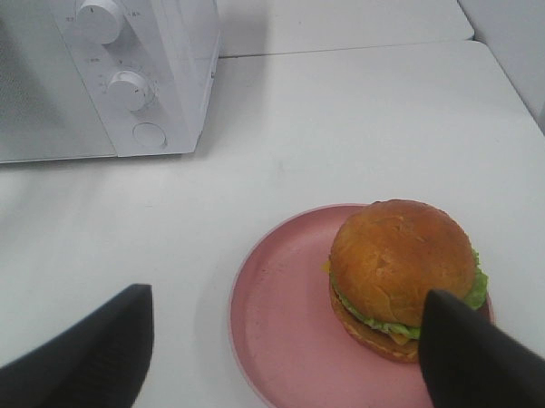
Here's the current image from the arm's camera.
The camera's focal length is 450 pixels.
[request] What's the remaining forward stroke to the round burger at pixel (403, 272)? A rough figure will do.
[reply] About 0.17 meters
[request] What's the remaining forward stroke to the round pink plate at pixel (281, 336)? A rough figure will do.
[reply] About 0.21 meters
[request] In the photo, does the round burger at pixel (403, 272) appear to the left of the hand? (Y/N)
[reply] N
